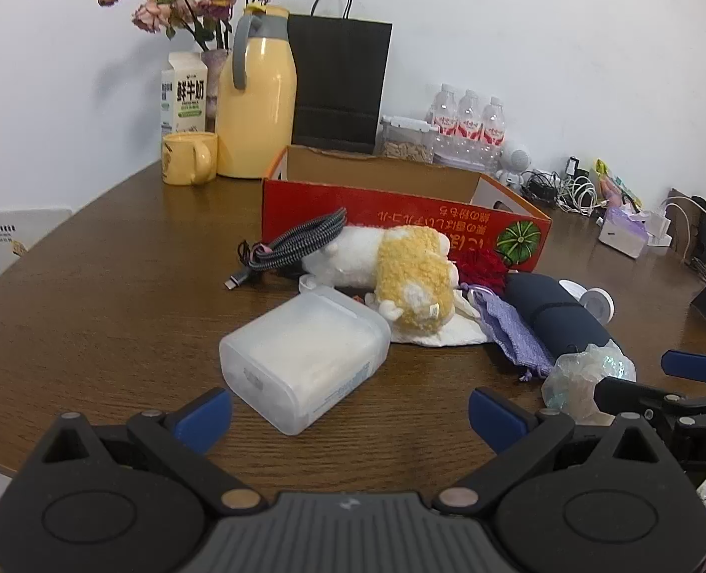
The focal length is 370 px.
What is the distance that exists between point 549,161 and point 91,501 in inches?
42.29

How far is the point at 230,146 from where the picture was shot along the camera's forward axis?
22.57 inches

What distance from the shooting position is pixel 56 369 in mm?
187

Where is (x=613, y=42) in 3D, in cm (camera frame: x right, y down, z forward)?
(72.7, -69.4, 67.7)

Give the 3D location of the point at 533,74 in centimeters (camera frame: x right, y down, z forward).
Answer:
(45.3, -53.8, 75.0)

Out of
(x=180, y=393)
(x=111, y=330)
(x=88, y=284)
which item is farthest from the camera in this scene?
(x=88, y=284)

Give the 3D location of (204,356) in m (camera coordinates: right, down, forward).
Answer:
(-0.097, 0.045, 0.228)

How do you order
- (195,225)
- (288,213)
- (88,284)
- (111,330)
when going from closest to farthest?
(111,330)
(88,284)
(288,213)
(195,225)

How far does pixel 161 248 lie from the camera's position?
0.351 metres

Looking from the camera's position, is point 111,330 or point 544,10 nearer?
point 111,330

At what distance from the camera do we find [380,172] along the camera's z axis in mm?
572

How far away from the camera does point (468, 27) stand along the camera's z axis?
0.693 meters

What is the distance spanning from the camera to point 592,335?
0.261 m

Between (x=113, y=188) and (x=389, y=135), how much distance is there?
0.531 meters

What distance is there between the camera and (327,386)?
184 mm

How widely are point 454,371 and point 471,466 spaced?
0.261 ft

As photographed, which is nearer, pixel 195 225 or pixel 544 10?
pixel 195 225

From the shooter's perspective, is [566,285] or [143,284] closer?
[143,284]

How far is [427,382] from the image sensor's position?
0.779 ft

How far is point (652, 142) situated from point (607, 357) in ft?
3.662

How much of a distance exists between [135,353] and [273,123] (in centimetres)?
47.9

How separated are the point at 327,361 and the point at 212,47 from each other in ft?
2.371

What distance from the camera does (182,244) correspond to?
364 millimetres
